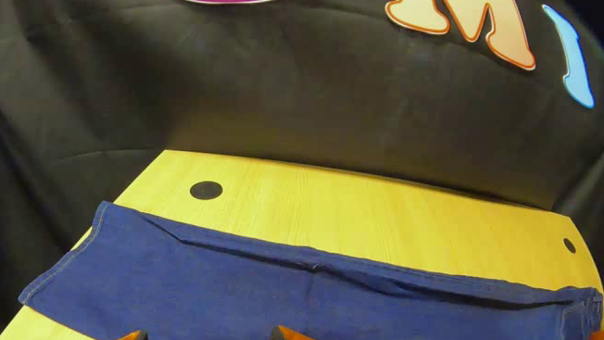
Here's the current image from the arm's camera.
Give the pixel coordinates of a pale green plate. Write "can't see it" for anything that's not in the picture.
can't see it
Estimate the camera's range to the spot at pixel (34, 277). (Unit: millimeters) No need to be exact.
485mm
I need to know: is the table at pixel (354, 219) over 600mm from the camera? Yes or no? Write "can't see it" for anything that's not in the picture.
no
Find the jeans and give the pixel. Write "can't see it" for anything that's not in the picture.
(317, 311)
